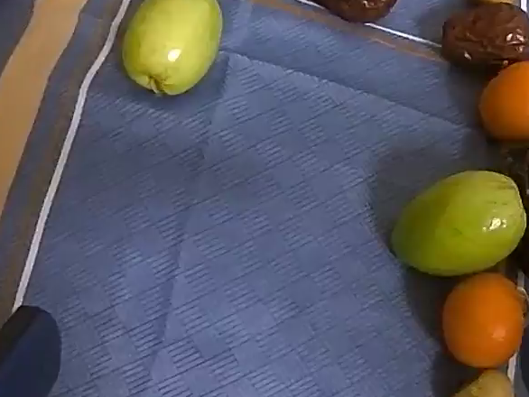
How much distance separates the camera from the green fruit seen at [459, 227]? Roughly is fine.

I'd estimate 0.19 meters.

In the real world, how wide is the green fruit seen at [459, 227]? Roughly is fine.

roughly 0.04 meters

